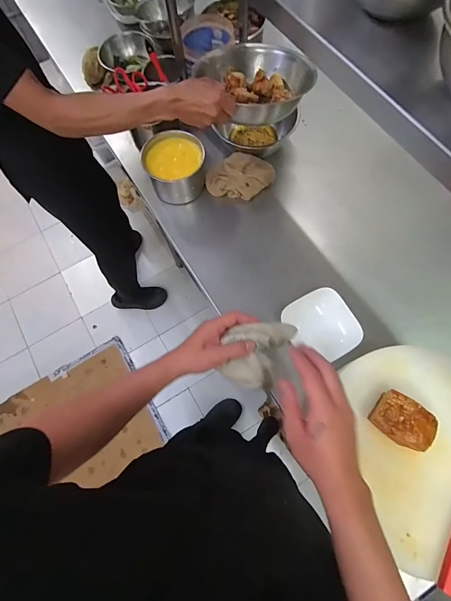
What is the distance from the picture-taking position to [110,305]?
166.9cm

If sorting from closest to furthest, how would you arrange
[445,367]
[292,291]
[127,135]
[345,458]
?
[345,458] → [445,367] → [292,291] → [127,135]

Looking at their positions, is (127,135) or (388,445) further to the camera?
(127,135)

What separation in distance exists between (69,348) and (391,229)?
4.964 feet

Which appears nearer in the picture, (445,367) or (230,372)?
(230,372)

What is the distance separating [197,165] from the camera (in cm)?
78.6

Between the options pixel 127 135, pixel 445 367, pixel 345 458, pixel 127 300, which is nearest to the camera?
pixel 345 458

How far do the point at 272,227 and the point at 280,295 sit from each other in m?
0.181

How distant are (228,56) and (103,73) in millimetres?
523

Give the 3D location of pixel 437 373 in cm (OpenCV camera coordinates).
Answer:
(38.8, 13.3, 58.5)

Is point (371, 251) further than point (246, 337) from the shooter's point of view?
Yes

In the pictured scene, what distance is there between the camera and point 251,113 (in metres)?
0.701

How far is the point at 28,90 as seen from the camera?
570mm

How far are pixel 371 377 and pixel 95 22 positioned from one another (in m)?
1.965

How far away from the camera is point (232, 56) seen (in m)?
0.711

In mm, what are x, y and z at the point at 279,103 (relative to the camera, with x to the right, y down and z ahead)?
(117, -422, 687)

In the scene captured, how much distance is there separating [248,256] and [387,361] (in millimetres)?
444

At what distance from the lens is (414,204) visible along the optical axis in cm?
75.6

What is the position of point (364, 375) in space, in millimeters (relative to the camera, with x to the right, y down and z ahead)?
(258, 139, 593)

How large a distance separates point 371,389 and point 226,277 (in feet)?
1.579

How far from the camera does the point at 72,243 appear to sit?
191.4 centimetres

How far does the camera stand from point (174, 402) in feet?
4.873

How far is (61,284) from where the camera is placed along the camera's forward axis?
5.639 feet
